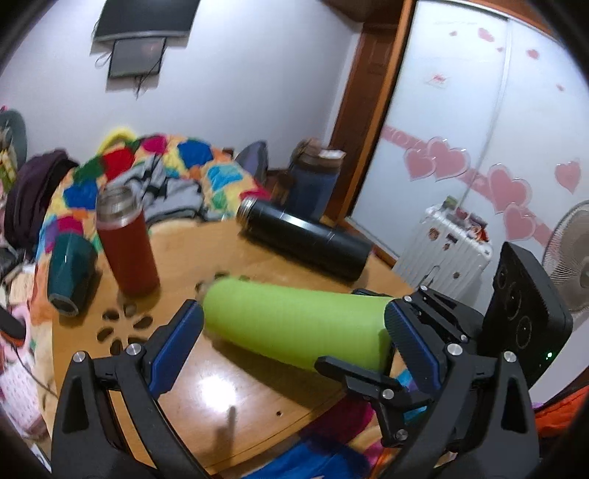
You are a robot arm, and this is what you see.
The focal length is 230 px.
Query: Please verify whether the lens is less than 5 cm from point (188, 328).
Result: No
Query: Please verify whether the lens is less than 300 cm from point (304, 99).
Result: Yes
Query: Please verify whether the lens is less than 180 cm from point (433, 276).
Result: Yes
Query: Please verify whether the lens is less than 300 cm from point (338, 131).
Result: Yes
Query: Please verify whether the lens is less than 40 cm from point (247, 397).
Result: Yes
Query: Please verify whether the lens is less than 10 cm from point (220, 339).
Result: No
